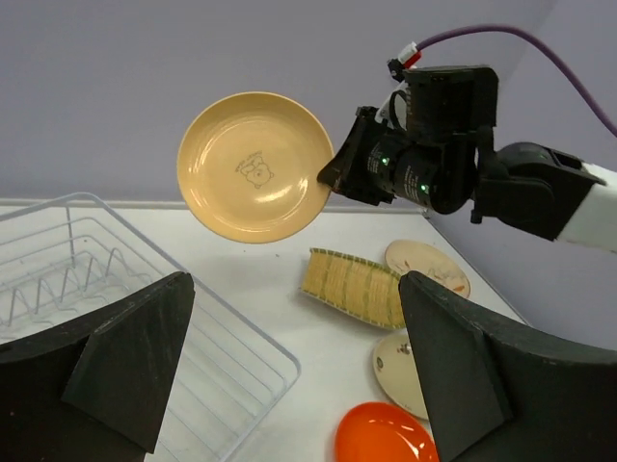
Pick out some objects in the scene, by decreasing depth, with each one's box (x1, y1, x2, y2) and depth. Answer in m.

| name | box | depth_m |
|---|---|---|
| cream plate | [385, 240, 470, 298] | 0.863 |
| yellow woven basket | [301, 248, 405, 330] | 0.726 |
| cream plate | [372, 332, 428, 420] | 0.610 |
| white wire dish rack | [0, 193, 300, 462] | 0.569 |
| orange plate | [335, 402, 439, 462] | 0.503 |

